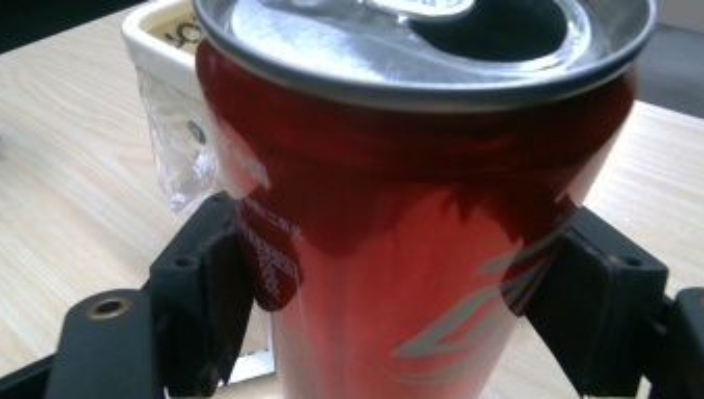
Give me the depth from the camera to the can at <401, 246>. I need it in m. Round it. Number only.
0.06
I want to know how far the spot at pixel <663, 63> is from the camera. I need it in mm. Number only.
1830
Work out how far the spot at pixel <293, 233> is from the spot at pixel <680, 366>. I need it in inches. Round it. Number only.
2
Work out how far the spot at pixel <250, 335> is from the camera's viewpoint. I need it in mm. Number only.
266
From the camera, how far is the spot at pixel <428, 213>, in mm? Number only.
54
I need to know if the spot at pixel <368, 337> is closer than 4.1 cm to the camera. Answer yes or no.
no
